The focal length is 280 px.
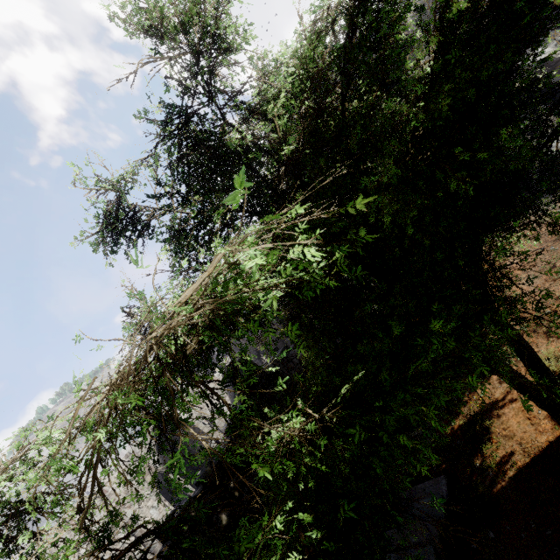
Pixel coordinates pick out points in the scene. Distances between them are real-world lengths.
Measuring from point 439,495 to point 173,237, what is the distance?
9712mm

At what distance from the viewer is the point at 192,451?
2383 centimetres

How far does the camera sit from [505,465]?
7.44m

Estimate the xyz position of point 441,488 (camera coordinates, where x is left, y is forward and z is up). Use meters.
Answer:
(-4.73, 8.20, -6.11)

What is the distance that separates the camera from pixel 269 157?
494cm

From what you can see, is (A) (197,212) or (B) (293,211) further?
(A) (197,212)

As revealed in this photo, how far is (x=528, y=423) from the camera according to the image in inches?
301

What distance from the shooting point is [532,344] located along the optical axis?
29.8ft

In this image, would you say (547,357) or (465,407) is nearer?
(547,357)

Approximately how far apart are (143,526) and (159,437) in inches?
25.6

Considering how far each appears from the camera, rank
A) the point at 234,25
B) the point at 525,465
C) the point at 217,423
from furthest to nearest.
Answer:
1. the point at 217,423
2. the point at 525,465
3. the point at 234,25

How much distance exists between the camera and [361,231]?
1.03m

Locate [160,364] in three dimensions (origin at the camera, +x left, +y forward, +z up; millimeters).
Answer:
(723, 1694, -511)

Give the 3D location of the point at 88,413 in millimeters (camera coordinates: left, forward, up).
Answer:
(1398, 2047, -975)

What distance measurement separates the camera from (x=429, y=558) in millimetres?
6449

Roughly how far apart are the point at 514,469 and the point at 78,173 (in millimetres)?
11220

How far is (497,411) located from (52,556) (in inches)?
424

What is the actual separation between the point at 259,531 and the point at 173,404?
956 mm

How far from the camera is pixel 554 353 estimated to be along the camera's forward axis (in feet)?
27.1

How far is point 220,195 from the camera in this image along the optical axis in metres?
4.37

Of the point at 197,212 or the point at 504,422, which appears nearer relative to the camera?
the point at 197,212

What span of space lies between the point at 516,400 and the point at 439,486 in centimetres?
342

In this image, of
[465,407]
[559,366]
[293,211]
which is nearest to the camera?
[293,211]
